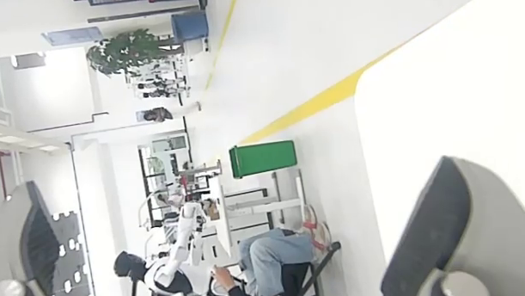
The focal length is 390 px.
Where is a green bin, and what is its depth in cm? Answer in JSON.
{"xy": [270, 156], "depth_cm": 277.0}
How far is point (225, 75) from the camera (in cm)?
486.7
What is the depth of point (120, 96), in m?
7.242
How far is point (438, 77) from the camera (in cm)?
36.9
